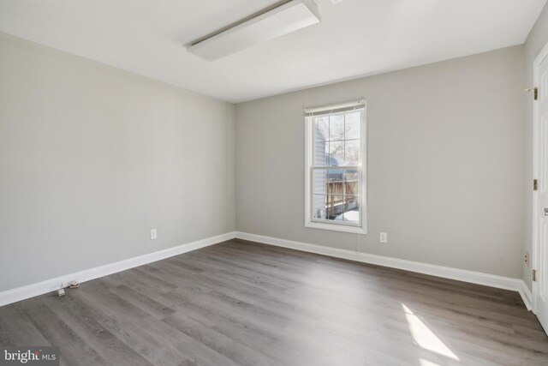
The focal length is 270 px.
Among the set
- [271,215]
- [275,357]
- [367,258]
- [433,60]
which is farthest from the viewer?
[271,215]

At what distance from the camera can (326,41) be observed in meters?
2.62

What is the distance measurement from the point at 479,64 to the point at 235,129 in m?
3.66

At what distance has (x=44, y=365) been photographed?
1.74 m

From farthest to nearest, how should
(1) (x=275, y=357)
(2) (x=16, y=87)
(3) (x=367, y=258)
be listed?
(3) (x=367, y=258)
(2) (x=16, y=87)
(1) (x=275, y=357)

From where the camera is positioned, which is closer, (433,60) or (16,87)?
(16,87)

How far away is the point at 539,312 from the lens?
2148 millimetres

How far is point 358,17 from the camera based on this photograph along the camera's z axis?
2229 mm

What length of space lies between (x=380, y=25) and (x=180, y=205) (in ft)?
11.3

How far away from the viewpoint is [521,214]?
106 inches

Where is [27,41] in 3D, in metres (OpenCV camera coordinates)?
(-2.42, -1.39, 2.61)

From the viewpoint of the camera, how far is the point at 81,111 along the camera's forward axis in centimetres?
302

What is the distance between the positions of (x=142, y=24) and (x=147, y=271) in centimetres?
274

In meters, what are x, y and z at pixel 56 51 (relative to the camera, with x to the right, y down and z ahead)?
(-2.30, -1.39, 2.82)

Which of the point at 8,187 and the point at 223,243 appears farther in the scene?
the point at 223,243

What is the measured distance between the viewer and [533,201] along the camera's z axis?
228 cm

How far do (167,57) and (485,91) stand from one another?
348cm

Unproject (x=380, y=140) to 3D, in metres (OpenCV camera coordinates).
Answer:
(1.40, -0.56, 3.50)

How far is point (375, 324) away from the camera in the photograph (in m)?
2.15

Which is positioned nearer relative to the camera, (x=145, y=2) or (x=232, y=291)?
(x=145, y=2)

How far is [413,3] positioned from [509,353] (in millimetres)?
2584

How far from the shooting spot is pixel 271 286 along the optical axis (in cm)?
289

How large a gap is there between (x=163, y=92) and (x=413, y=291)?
404cm
